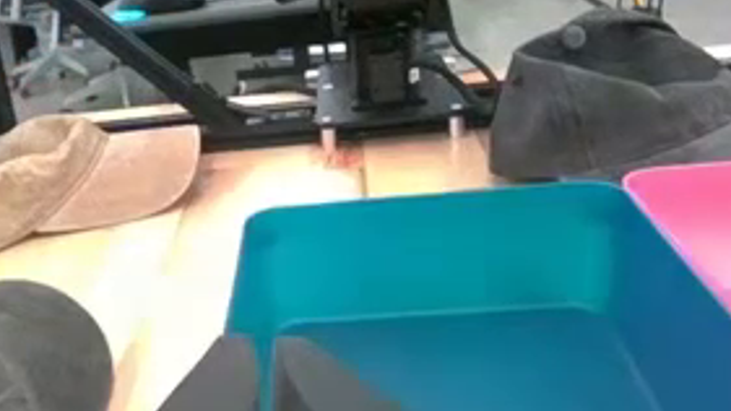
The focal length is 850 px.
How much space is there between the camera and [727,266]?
1.560ft

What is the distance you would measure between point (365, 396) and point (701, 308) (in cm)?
28.8

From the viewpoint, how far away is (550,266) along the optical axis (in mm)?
450

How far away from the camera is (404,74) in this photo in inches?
28.95

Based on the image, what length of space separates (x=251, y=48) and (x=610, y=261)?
71.4cm

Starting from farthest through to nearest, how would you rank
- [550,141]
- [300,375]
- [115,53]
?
[115,53]
[550,141]
[300,375]

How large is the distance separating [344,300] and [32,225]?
0.278m

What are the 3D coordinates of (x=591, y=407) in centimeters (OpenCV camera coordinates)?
(9.5, 8.7, 38.9)

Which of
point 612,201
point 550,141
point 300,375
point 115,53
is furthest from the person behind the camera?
point 115,53

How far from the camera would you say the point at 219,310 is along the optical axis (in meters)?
0.485

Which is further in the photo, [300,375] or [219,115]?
[219,115]

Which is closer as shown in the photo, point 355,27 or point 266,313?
point 266,313

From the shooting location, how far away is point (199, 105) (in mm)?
737

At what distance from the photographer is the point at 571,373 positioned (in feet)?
1.339

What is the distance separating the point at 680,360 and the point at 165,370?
0.237m

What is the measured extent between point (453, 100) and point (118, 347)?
1.287 ft

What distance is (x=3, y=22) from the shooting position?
0.738 metres

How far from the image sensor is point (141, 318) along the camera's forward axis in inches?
18.90

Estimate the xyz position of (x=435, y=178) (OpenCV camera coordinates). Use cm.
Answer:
(4.8, -2.0, 64.7)

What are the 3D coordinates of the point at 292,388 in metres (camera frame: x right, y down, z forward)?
(-0.008, 0.020, 0.091)

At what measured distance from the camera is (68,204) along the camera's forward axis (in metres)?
0.608

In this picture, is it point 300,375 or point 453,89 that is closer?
point 300,375

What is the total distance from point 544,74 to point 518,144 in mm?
50
